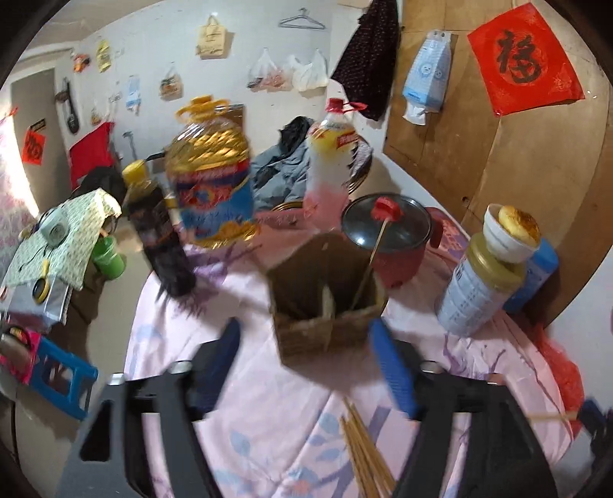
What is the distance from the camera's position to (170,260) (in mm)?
366

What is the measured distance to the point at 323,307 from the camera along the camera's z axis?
11.51 inches

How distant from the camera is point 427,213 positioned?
0.402m

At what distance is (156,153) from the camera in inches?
75.96

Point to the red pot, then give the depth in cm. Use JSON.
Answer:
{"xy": [391, 238], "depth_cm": 36.9}

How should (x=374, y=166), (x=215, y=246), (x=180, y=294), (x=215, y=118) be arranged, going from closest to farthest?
1. (x=215, y=118)
2. (x=180, y=294)
3. (x=215, y=246)
4. (x=374, y=166)

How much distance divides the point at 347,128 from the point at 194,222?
0.340 metres

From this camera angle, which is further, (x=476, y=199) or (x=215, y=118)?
(x=476, y=199)

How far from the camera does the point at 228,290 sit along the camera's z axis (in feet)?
1.436

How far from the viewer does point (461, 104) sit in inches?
20.66

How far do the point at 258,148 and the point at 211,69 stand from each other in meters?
1.015

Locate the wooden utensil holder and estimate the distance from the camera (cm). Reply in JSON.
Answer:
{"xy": [326, 299], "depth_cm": 28.1}

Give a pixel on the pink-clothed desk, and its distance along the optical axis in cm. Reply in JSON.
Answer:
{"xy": [267, 402], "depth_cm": 29.9}

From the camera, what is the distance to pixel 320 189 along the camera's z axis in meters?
0.460

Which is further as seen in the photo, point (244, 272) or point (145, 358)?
point (244, 272)

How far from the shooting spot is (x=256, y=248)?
49.3 cm

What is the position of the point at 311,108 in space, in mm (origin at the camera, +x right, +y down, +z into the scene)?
(35, -1523, 2013)

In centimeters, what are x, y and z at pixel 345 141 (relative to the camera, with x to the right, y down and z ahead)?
(6.7, -21.7, 38.5)

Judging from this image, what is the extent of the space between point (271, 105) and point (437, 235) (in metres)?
2.170

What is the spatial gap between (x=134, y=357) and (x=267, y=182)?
881 mm
